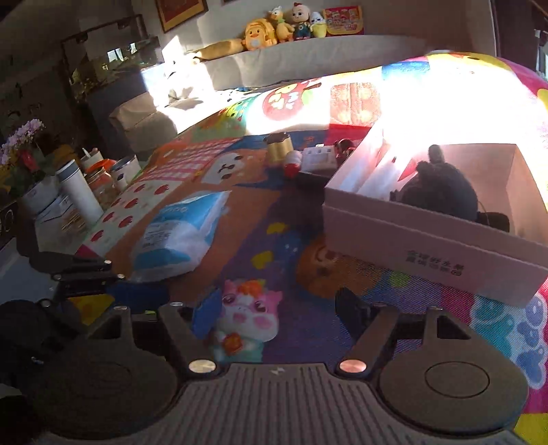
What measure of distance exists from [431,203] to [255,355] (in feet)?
0.567

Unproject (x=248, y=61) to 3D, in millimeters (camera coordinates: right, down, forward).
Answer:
(-206, -1215, 1527)

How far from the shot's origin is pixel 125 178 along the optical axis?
0.557m

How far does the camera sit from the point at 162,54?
2.086 meters

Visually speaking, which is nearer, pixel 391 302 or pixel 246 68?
pixel 391 302

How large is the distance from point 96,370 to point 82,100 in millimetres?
2891

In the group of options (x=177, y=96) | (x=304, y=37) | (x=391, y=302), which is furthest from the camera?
(x=177, y=96)

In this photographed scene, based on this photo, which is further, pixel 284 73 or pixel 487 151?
pixel 284 73

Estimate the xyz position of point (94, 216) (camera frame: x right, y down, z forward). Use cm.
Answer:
(-47.6, -3.8, 54.3)

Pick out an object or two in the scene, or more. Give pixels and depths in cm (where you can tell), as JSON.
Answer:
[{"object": "dark plush toy", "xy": [442, 188], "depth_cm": 17.0}, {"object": "flower pot", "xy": [34, 191]}, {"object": "pink cartoon figurine", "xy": [245, 322]}, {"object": "white cardboard box", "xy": [428, 232], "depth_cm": 15.8}]

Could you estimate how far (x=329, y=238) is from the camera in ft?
0.733

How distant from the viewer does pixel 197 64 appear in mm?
1757

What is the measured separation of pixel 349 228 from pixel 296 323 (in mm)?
87

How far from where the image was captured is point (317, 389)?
0.048 meters

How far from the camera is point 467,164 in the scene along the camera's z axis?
25.7cm

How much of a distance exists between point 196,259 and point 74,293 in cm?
12.6

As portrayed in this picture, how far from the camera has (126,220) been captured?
14.69 inches

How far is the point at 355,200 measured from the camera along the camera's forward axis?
182 millimetres
